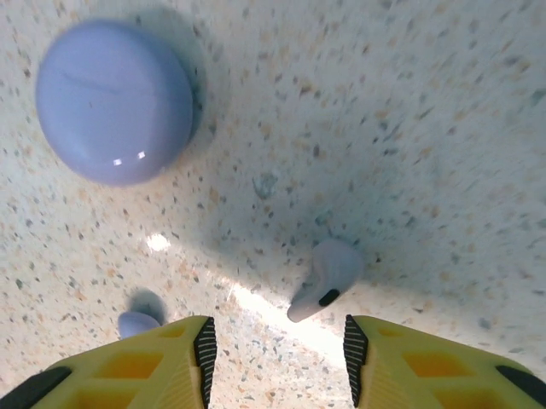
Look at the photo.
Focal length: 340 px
What depth would a depth sensor at the camera report for the lilac bud at pixel (328,277)? Measure in cm. Return JSON.
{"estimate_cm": 10.7}
Who's closer to the camera, the spot at pixel (129,360) or the table at pixel (427,128)? Return JSON.
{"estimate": "spot at pixel (129,360)"}
The spot at pixel (244,156) is how far from the camera? Measure in cm. Return JSON.
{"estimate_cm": 11.0}
Tell me how far into the scene the spot at pixel (253,53) sits, measured from the camera. Measure in cm. Return JSON.
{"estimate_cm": 10.3}
Looking at this photo, what's the depth of the spot at pixel (328,310)? Measure in cm. Return JSON.
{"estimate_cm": 11.4}
